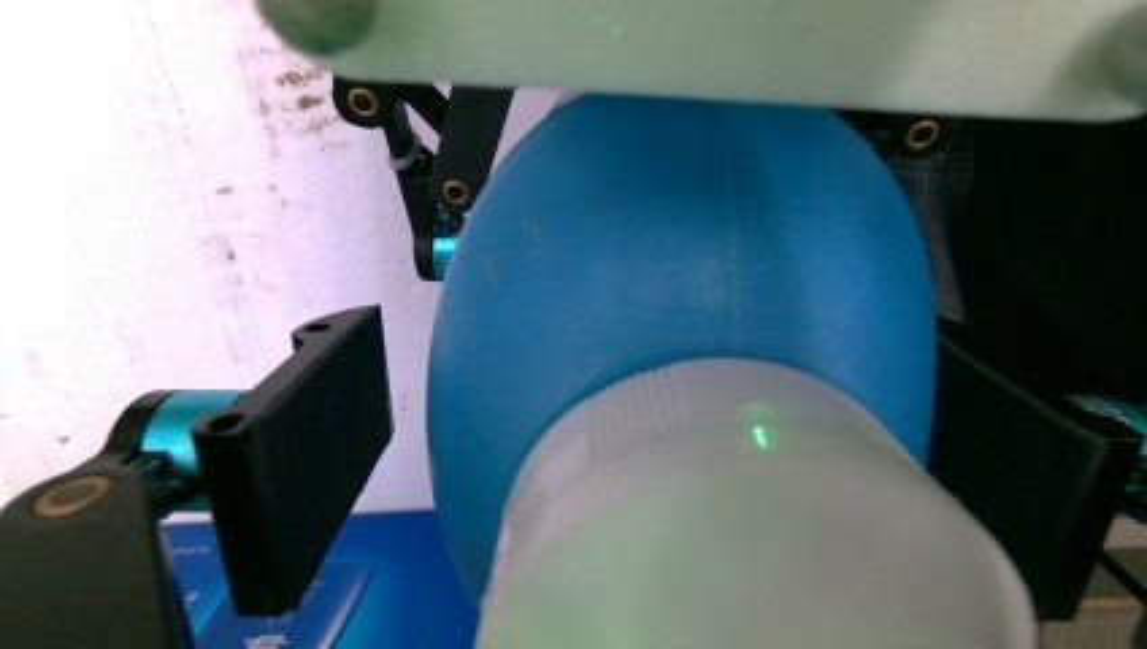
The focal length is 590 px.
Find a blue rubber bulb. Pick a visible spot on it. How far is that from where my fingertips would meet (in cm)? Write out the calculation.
Where the fingertips would meet: at (623, 363), depth ≈ 11.4 cm
Blue rubber bulb: at (691, 231), depth ≈ 6.9 cm
Ahead = object depth - fingertip depth = 6.9 - 11.4 = -4.5 cm
Right of the fingertips ≈ 0.4 cm
Down from the fingertips ≈ -1.8 cm
Distance = √(ahead² + right² + down²) = √((-4.5)² + 0.4² + (-1.8)²) = 4.9 cm
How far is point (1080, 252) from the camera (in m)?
0.266
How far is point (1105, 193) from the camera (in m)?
0.257
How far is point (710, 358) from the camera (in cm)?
6.7
